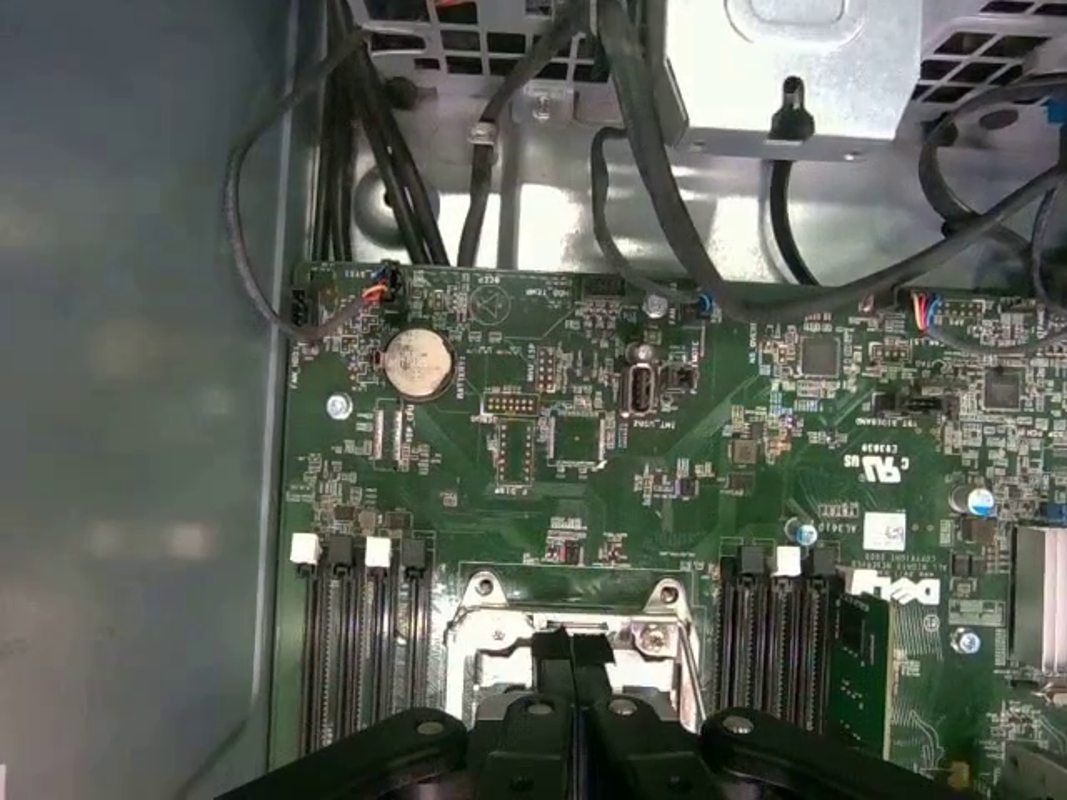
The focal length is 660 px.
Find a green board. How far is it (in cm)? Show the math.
Position in the image: (842, 424)
Edges: (282, 513), (1010, 539)
Apparent size = √((1010 − 282)² + (539 − 513)²) = 728 px
Actual size ≈ 22.8 cm
Depth = focal length × actual size ÷ apparent size = 660 × 22.8 ÷ 728 = 20.7 cm
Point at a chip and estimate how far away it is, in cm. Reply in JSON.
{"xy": [821, 350], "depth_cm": 20.6}
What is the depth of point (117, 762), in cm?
12.8
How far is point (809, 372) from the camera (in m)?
0.206
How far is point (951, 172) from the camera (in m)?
0.223
